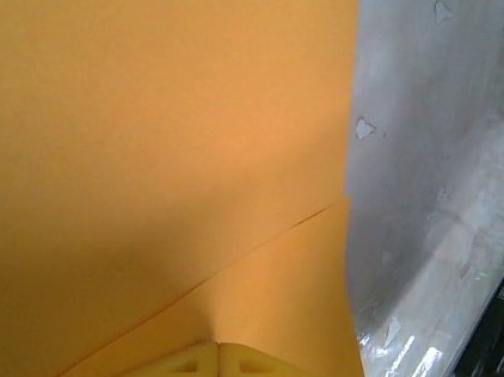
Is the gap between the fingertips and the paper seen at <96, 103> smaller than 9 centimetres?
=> Yep
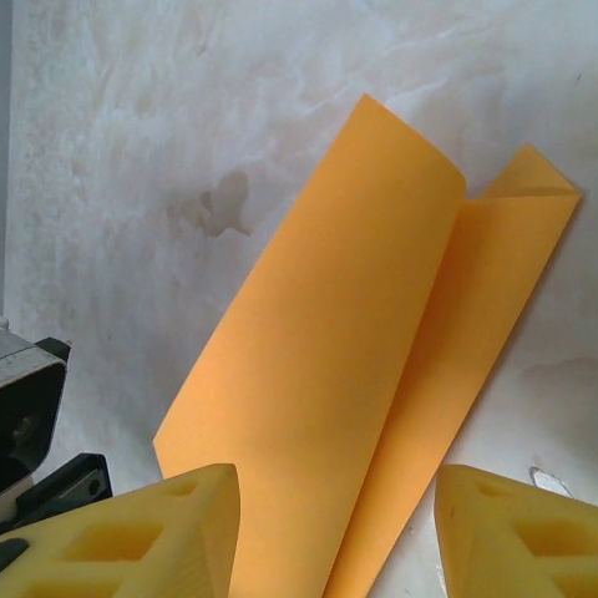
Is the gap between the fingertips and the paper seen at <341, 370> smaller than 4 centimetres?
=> Yep
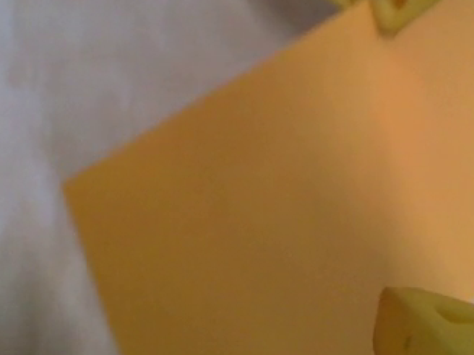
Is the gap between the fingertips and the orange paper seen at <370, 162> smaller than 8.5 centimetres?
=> Yep
